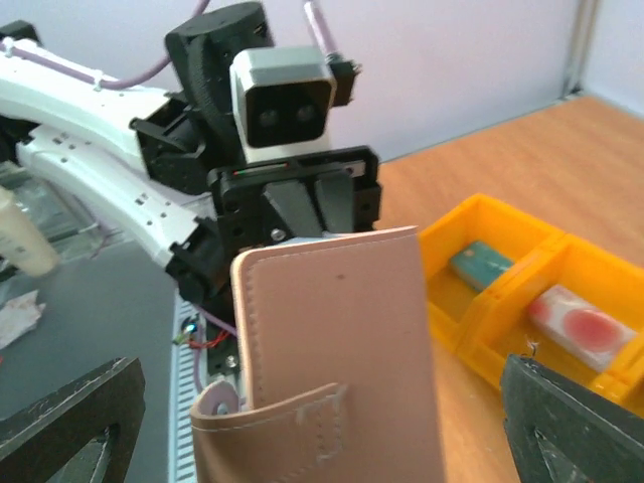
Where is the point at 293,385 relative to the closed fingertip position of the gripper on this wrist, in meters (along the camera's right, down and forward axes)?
(-0.008, 0.009, 0.021)

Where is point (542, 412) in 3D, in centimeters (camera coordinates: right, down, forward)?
(4.4, 3.4, 7.7)

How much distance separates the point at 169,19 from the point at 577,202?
658 millimetres

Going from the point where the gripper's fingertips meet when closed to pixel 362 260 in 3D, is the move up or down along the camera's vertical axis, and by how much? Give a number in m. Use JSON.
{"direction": "up", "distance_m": 0.027}

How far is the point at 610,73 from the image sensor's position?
2.405 ft

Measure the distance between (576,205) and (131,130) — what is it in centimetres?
58.0

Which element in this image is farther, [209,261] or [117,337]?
[117,337]

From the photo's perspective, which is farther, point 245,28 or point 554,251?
point 554,251

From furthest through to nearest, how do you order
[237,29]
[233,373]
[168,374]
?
[168,374]
[233,373]
[237,29]

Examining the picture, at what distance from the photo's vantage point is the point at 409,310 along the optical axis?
137 millimetres

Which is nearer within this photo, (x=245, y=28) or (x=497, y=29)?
(x=245, y=28)

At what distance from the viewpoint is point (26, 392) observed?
54.6 cm

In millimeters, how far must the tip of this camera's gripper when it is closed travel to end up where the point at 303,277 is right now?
33

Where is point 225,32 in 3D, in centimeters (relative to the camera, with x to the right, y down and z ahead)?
(-5.5, -12.1, 23.1)

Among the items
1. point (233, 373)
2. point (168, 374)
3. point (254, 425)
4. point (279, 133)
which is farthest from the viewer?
point (168, 374)

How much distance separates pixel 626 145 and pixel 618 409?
0.744m

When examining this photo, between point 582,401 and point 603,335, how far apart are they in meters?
0.417

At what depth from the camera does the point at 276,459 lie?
10.7cm

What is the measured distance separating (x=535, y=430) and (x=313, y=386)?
60 mm

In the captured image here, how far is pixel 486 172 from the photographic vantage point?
663mm

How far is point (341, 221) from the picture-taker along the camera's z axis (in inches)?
7.79

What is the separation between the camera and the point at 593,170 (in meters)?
0.608

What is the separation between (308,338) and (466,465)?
34.0cm

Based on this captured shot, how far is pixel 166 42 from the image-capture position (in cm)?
26.1

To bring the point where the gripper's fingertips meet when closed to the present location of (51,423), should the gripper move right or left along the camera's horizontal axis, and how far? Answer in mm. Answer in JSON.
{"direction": "left", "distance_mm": 44}

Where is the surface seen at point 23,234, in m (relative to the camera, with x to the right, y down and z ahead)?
(-0.508, -0.006, 0.673)

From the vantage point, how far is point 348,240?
12.8cm
